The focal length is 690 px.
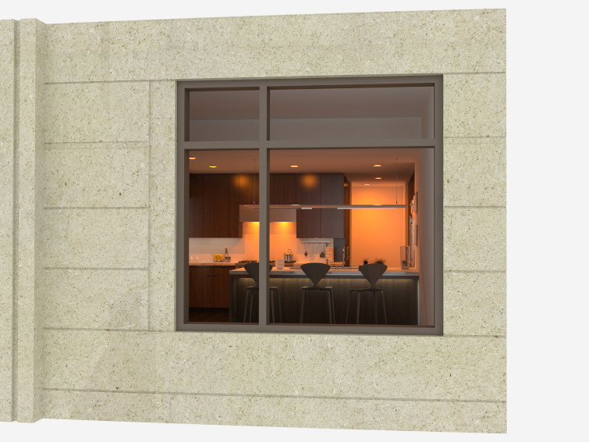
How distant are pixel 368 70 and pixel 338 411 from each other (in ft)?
9.48

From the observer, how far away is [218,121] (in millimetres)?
9513

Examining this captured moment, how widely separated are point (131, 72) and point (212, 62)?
0.74m

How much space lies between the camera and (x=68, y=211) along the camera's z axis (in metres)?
6.24

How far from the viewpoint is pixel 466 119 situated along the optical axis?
225 inches

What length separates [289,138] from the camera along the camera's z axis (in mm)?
9387

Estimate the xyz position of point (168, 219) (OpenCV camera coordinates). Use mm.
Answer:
(-1096, -10, 6105)

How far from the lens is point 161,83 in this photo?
6138mm

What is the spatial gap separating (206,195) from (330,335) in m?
7.69

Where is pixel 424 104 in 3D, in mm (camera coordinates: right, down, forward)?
(1561, -1397, 8238)

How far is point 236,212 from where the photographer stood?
13.0 meters

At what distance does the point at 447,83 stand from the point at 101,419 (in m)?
4.16

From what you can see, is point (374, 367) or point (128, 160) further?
point (128, 160)

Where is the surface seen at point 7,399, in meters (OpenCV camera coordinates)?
(-2.50, 1.56, 6.14)

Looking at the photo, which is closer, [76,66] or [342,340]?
[342,340]

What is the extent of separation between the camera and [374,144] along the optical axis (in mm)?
5898

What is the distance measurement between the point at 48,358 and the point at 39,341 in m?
0.18

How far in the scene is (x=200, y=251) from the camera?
44.1 feet

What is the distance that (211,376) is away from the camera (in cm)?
599

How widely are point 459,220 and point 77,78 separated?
3575mm
